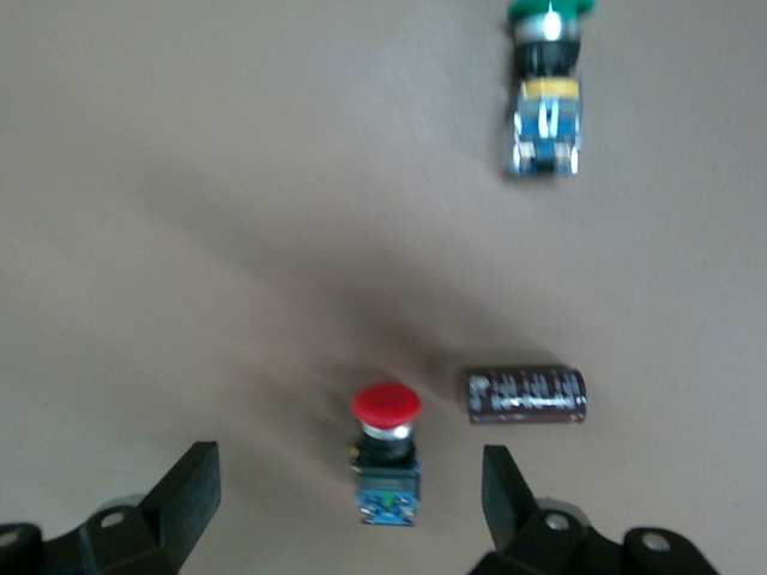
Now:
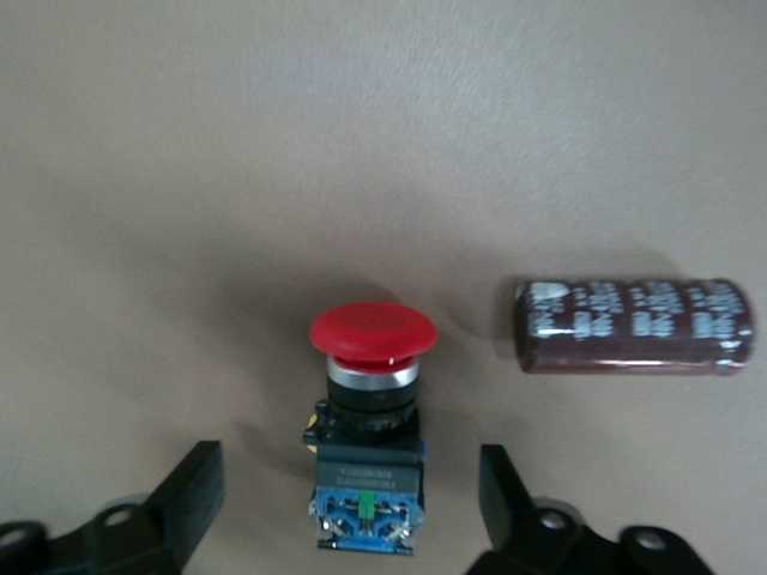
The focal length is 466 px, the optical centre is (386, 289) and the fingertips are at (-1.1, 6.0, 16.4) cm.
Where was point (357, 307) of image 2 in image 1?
[377, 389]
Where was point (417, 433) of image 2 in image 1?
[413, 458]
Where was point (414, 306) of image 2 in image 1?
[408, 384]
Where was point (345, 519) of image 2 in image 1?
[375, 506]
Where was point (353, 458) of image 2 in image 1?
[378, 474]
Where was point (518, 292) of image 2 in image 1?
[465, 379]
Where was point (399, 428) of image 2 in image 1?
[403, 457]
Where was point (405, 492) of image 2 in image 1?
[408, 492]
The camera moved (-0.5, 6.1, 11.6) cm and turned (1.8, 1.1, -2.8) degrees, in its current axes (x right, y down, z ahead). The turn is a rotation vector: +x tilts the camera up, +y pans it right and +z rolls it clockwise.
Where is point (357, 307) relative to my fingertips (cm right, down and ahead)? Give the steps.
Match in image 1: (377, 389)
Lens distortion: small
Corrected for the turn = (377, 389) rotated by (-1.8, -1.1, 2.8) degrees = (363, 404)
Shift in y = 404 - 307 = 97 px
Pixels from centre = 404 - 289 = 115 px
Depth = (focal length * move down - pixels from centre * move ahead) / shift = (466 * 6.1 - 115 * 11.6) / 97 = (2842.6 - 1334) / 97 = 1508.6 / 97 = 15.6 cm
Right of the camera = (x - centre x) * depth / focal length = (357 - 386) * 15.6 / 466 = -1.0 cm
Down from the camera = (y - centre y) * depth / focal length = (307 - 289) * 15.6 / 466 = 0.6 cm
Offset = (right, down, depth) - fingertips = (-1.0, 0.6, 15.6) - (-1.1, 6.0, 16.4) = (0.1, -5.4, -0.8) cm
Between the fingers? no
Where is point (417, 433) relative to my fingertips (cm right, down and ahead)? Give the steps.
Match in image 1: (413, 458)
Lens distortion: small
Corrected for the turn = (413, 458) rotated by (-1.8, -1.1, 2.8) degrees = (396, 476)
Shift in y = 476 - 433 = 43 px
Pixels from centre = 476 - 289 = 187 px
Depth = (focal length * move down - pixels from centre * move ahead) / shift = (466 * 6.1 - 187 * 11.6) / 43 = (2842.6 - 2169.2) / 43 = 673.4 / 43 = 15.7 cm
Right of the camera = (x - centre x) * depth / focal length = (417 - 386) * 15.7 / 466 = 1.0 cm
Down from the camera = (y - centre y) * depth / focal length = (433 - 289) * 15.7 / 466 = 4.9 cm
Offset = (right, down, depth) - fingertips = (1.0, 4.9, 15.7) - (-1.1, 6.0, 16.4) = (2.1, -1.1, -0.7) cm
Between the fingers? maybe
